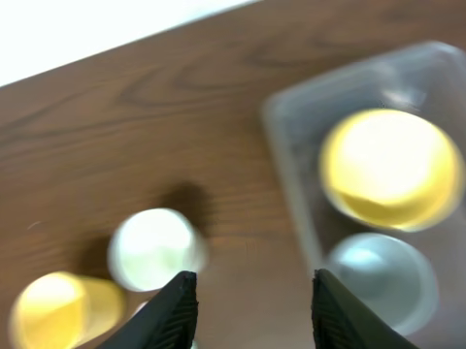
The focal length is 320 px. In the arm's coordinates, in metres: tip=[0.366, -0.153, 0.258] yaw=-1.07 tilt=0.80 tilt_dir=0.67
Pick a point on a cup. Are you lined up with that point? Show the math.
Cup: at (382, 268)
Where the gripper would land if it went straight down: (287, 284)
Gap right in the image ≈ 0.100 m
Gap up in the image ≈ 0.017 m
Image right, in the arm's axes = (cos(yaw), sin(yaw)) = (cos(-1.07), sin(-1.07)) = (0.480, -0.877)
Image up, in the arm's axes = (-sin(yaw), cos(yaw)) = (0.877, 0.480)
Move = gap right · image right + gap up · image up = 0.100 · (0.480, -0.877) + 0.017 · (0.877, 0.480) = (0.063, -0.080) m
Target = tip + move = (0.366, -0.153) + (0.063, -0.080) = (0.429, -0.233) m
Distance to move = √(0.063² + (-0.080)²) = 0.102 m
Lined up (within 0.02 m)? 0.102 ≥ 0.02, so no
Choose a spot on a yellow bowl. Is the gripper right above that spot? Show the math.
Yellow bowl: at (392, 165)
Where the gripper would land if it went straight down: (287, 284)
Gap right in the image ≈ 0.117 m
Gap up in the image ≈ 0.121 m
Image right, in the arm's axes = (cos(yaw), sin(yaw)) = (cos(-1.07), sin(-1.07)) = (0.480, -0.877)
Image up, in the arm's axes = (-sin(yaw), cos(yaw)) = (0.877, 0.480)
Move = gap right · image right + gap up · image up = 0.117 · (0.480, -0.877) + 0.121 · (0.877, 0.480) = (0.162, -0.045) m
Target = tip + move = (0.366, -0.153) + (0.162, -0.045) = (0.528, -0.198) m
Distance to move = √(0.162² + (-0.045)²) = 0.168 m
Lined up (within 0.02 m)? 0.168 ≥ 0.02, so no
